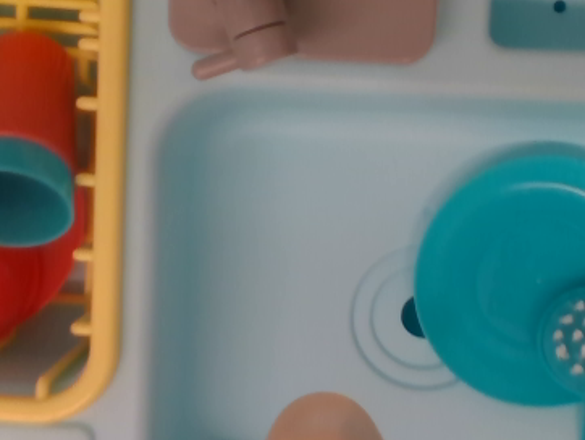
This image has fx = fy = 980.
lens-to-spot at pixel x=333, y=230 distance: 39 centimeters
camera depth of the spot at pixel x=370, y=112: 38 centimeters
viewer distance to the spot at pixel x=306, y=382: 40 centimeters
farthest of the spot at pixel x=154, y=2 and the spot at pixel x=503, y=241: the spot at pixel x=503, y=241
